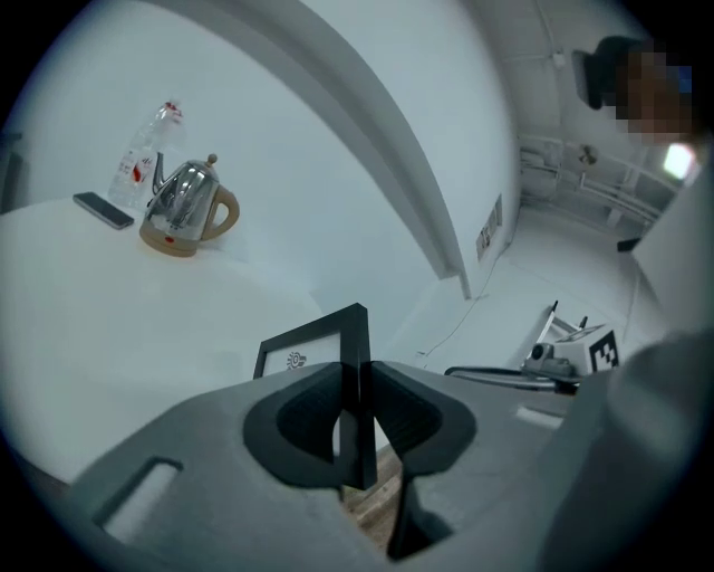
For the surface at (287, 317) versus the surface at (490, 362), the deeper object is the surface at (490, 362).
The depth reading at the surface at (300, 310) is 0.50 metres.
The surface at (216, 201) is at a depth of 0.31 metres.
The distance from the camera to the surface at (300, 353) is 0.13 metres.
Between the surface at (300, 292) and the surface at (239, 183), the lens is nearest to the surface at (239, 183).
